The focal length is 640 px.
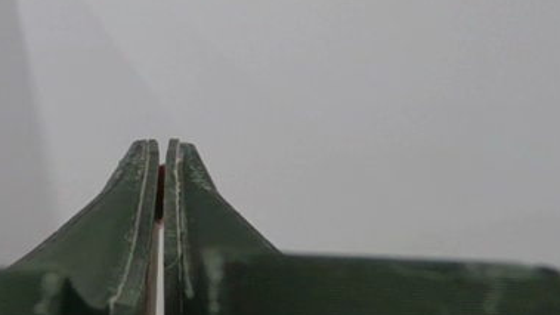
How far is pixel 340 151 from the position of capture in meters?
0.69

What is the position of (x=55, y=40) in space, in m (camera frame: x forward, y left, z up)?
(0.814, 0.303, 0.157)

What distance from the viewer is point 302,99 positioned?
70.0cm

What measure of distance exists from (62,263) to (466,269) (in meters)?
0.06

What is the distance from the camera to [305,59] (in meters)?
0.69

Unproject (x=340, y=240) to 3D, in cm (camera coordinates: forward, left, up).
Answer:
(70.1, -5.9, -8.4)

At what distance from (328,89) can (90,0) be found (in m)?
0.34

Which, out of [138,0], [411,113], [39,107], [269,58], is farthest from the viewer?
[39,107]

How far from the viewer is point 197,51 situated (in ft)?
2.43

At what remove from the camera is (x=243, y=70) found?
72.2 cm

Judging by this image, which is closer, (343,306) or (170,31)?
(343,306)

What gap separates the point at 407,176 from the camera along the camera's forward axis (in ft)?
2.19

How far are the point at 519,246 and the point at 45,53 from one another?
60.2cm

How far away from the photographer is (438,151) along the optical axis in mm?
655

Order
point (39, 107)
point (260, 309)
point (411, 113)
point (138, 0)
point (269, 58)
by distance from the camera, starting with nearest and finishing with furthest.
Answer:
point (260, 309), point (411, 113), point (269, 58), point (138, 0), point (39, 107)

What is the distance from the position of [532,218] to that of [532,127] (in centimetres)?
8.1

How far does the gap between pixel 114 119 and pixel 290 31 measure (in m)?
0.26

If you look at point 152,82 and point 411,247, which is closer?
point 411,247

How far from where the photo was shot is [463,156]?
2.123ft

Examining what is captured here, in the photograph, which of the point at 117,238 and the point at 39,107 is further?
the point at 39,107

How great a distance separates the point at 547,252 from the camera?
63.1 cm

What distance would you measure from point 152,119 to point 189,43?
0.344 ft

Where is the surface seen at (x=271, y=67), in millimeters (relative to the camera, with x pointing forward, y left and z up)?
(709, 11, 101)
